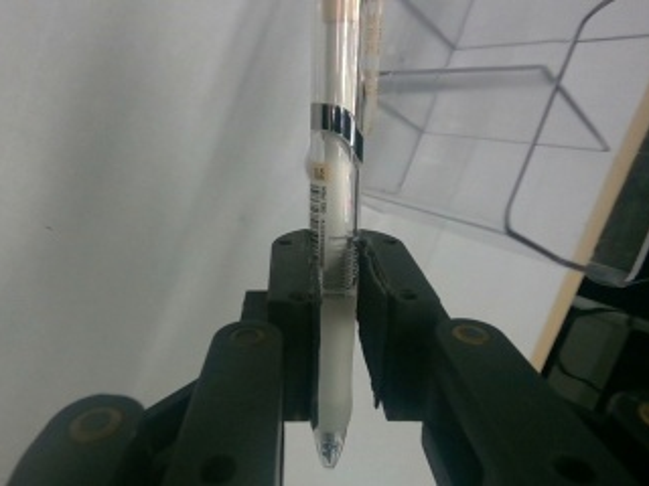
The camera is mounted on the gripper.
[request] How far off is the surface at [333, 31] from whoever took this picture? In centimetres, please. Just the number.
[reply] 7.3
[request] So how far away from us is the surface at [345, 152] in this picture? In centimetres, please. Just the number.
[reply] 7.7
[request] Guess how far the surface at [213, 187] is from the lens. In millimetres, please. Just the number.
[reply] 155
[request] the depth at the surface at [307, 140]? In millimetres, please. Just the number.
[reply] 175
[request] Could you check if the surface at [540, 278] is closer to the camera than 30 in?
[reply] yes
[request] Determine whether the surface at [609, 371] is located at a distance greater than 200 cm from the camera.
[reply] no
